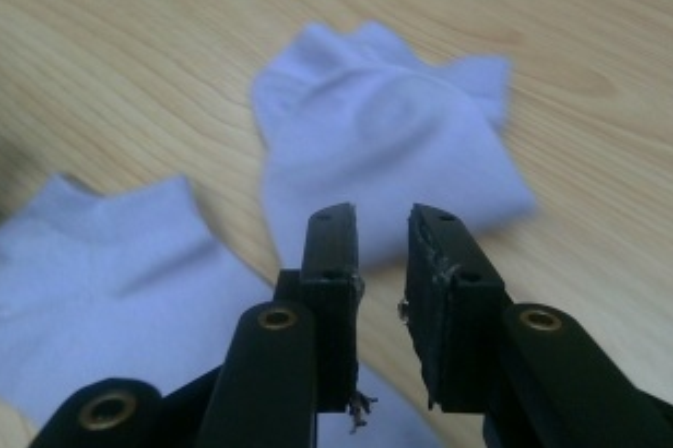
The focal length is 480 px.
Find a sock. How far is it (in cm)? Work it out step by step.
Position in the image: (381, 123)
Endpoints: (268, 159), (506, 113)
Size in pixels = sqrt((506 - 268)^2 + (159 - 113)^2) = 242 px
True size: about 9.1 cm
Distance = focal length * true size / size in pixels = 480 * 9.1 / 242 = 18.0 cm
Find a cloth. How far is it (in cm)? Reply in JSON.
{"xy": [101, 293], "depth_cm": 16.2}
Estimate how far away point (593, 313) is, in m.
0.158
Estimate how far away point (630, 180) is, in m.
0.176
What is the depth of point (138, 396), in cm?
6.1
